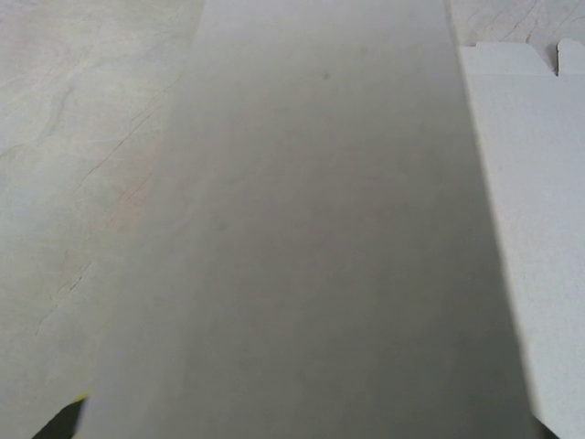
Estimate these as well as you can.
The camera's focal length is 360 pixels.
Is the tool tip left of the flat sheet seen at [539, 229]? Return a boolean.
True
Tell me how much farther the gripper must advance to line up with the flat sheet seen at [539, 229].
84 millimeters in the pointing direction.
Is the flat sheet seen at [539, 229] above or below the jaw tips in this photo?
The flat sheet seen at [539, 229] appears above the jaw tips in the photo.
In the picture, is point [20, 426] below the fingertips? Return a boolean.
True.
